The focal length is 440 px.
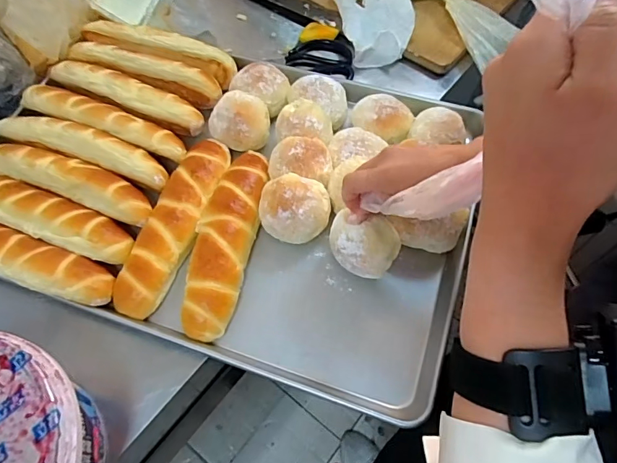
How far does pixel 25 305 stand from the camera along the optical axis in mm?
485

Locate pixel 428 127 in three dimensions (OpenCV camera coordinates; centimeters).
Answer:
(14.5, -12.6, 53.9)

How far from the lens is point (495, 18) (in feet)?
2.099

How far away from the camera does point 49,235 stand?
0.473 metres

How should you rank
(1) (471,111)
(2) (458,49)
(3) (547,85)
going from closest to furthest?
1. (3) (547,85)
2. (1) (471,111)
3. (2) (458,49)

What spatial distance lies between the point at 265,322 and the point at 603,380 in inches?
12.77

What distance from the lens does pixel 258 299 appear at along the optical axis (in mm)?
478

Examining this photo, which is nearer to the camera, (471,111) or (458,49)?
(471,111)

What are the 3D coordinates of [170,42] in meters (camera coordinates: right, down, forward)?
(-0.190, -0.260, 0.609)

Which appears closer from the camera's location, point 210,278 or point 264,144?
point 210,278

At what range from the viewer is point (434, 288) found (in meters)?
0.486

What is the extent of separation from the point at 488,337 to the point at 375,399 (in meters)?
0.272

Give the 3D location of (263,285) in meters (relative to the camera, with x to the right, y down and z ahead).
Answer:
(-0.049, 0.058, 0.484)

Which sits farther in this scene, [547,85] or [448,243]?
[448,243]

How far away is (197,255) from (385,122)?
0.919 feet

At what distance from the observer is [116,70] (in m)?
0.590

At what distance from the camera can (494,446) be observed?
180 mm

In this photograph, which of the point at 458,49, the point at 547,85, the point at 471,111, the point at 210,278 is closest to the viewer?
the point at 547,85

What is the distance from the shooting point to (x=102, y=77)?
1.852 ft

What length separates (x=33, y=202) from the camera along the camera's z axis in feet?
1.595

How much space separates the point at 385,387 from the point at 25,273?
1.239 ft

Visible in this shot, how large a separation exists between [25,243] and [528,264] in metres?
0.478

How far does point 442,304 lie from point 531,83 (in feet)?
1.105
